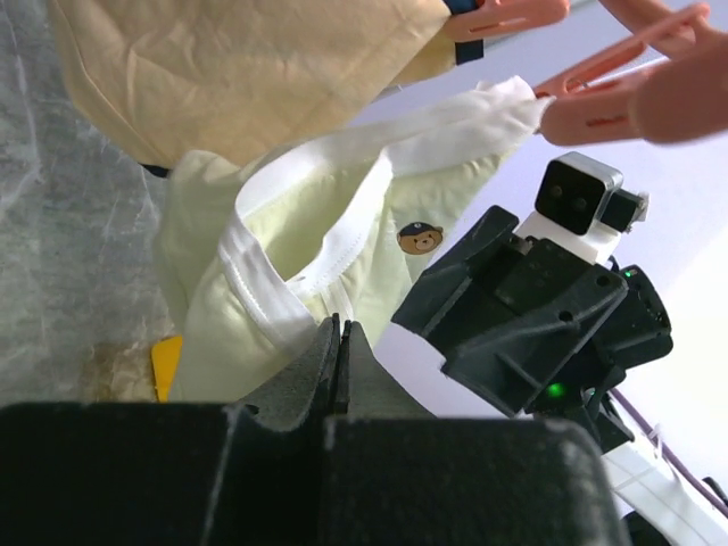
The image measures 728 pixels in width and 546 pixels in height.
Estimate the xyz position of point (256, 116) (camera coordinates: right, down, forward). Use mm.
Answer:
(-56, -84, 233)

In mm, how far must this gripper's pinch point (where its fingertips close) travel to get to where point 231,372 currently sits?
41

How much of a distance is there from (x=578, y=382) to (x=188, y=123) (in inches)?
12.38

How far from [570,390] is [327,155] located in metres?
0.268

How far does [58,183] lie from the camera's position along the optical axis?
337mm

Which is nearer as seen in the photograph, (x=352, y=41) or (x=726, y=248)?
(x=352, y=41)

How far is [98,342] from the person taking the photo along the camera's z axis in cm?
33.1

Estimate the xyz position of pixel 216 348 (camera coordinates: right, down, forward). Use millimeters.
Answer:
(-50, 25, 151)

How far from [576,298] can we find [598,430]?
17.4cm

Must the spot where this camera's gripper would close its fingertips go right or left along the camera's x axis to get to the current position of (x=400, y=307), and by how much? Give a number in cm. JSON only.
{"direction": "right", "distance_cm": 2.7}

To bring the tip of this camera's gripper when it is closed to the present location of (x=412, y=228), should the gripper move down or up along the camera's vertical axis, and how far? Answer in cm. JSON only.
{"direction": "up", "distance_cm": 3.7}

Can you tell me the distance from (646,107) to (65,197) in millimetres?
378

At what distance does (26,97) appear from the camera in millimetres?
332

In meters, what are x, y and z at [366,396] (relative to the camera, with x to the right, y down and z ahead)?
(0.001, 0.023, 0.083)

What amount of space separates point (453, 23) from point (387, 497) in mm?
231

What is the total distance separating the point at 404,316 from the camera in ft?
0.833

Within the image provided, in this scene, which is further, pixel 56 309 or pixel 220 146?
pixel 56 309

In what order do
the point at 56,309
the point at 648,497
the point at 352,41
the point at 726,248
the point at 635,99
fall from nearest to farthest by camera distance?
the point at 635,99 < the point at 352,41 < the point at 56,309 < the point at 648,497 < the point at 726,248

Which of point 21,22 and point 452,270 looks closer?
point 452,270

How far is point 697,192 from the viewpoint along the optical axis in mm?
786

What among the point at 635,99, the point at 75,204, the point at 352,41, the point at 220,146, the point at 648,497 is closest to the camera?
the point at 635,99

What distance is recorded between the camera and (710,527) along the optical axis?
1.265 ft

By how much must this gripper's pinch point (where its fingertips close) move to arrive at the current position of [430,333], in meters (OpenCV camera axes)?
(0.048, 0.018, 0.129)

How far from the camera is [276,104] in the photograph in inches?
9.02

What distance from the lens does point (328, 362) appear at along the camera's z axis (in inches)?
4.10

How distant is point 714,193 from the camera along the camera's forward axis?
77.8cm

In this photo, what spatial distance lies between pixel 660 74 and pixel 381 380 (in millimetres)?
100
